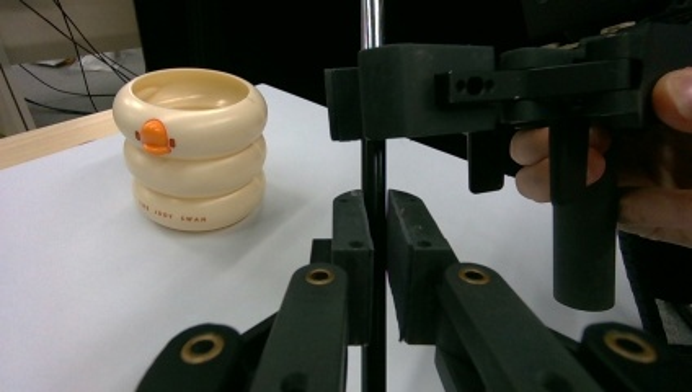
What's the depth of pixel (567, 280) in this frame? I'd estimate 7.6 in.
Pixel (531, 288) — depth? I'd say 11.3 in.
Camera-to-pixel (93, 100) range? It's 71.1 in away.
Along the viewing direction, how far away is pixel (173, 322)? That's 8.5 in.
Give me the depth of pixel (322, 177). Estimated at 14.4 in.
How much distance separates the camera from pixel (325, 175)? I'd say 14.5 in.
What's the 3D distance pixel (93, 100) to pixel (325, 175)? Roughly 77.9 in.
